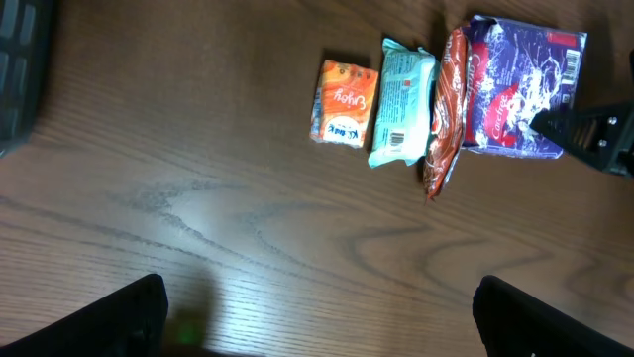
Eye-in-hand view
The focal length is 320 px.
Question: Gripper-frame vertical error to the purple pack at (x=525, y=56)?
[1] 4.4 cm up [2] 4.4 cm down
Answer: 1

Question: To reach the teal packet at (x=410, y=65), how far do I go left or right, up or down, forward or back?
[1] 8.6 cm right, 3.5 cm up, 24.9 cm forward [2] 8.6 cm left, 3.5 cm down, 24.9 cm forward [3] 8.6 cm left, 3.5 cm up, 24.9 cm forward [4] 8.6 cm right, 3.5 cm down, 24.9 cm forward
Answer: 1

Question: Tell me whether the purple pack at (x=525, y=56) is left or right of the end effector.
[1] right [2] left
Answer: 1

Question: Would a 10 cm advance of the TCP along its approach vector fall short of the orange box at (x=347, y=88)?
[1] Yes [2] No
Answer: 1

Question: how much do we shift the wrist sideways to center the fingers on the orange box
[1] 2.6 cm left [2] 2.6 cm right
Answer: 2

